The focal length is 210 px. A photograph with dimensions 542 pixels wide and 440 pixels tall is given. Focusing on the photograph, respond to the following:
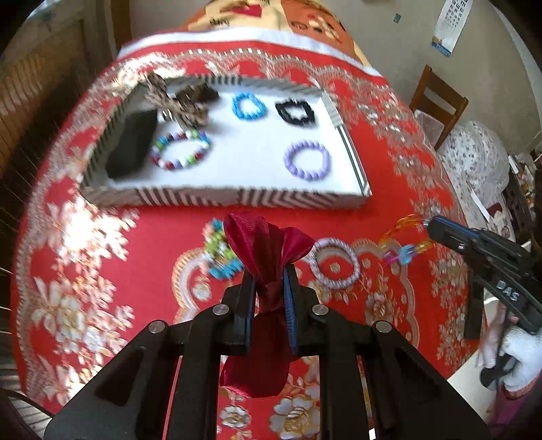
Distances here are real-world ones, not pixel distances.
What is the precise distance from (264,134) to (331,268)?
19.5 cm

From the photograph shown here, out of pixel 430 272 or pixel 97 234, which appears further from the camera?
pixel 430 272

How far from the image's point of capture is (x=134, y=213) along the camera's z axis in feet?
0.64

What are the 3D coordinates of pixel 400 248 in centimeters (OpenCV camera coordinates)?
(18.0, 3.6, 24.3)

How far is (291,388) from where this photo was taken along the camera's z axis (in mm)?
153

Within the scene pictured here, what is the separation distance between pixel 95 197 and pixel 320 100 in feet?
1.23

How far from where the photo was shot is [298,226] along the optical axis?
0.23m

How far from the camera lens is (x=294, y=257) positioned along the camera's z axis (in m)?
0.12

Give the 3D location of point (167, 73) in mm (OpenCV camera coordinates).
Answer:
(-200, -294, 300)

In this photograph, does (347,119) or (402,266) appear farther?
(347,119)

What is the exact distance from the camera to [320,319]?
2.96 inches

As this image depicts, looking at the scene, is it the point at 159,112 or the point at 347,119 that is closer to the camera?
the point at 159,112

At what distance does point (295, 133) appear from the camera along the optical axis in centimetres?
28.5

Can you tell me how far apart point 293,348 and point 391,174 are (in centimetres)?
32.9

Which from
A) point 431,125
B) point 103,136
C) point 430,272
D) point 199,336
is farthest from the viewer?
point 431,125

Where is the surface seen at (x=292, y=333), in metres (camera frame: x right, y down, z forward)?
(0.009, 0.044, 0.073)

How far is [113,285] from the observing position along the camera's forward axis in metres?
0.16

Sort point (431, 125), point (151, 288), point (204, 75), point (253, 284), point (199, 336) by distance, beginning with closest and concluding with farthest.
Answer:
point (199, 336)
point (253, 284)
point (151, 288)
point (204, 75)
point (431, 125)

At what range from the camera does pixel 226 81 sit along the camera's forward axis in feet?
0.93

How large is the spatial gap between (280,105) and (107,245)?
1.010 ft

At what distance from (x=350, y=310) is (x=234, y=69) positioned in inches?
17.54

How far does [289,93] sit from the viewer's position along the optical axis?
1.028 feet

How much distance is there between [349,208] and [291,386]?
21.1cm
